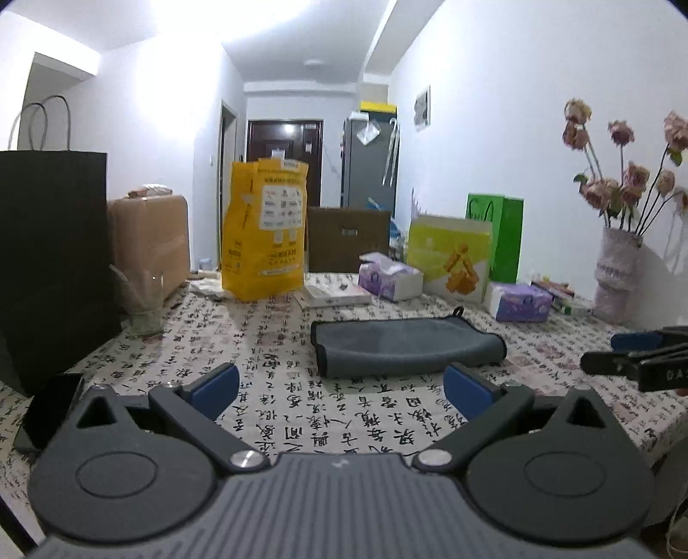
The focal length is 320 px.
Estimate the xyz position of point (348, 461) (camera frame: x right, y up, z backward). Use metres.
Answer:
(0.001, -0.035, -0.058)

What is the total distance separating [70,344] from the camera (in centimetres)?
34.5

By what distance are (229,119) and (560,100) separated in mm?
3964

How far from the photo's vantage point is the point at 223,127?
353.1 centimetres

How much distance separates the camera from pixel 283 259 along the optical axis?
690mm

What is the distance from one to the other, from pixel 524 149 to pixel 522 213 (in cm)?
61.5

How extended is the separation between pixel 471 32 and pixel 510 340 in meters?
1.802

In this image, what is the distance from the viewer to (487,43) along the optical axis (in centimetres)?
118.7

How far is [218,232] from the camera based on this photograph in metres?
3.514

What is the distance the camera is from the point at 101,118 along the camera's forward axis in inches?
85.85

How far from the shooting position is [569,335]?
54.1 cm

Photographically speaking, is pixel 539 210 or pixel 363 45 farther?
pixel 363 45

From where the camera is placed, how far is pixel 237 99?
368.5 centimetres

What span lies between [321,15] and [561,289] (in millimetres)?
2995

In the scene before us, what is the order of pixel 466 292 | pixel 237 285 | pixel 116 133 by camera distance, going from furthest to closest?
pixel 116 133, pixel 466 292, pixel 237 285

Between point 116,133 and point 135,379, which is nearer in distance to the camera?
point 135,379

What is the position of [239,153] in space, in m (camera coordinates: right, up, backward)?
(-1.497, 1.937, -4.229)

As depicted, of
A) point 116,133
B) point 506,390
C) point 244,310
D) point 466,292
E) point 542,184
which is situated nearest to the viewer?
point 506,390

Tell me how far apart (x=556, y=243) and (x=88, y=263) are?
1.317m

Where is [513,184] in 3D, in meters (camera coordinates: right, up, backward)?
(0.754, 0.452, -1.227)

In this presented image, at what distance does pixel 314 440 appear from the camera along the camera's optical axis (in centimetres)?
29.4

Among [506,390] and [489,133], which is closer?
[506,390]

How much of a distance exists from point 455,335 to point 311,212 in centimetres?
104.2
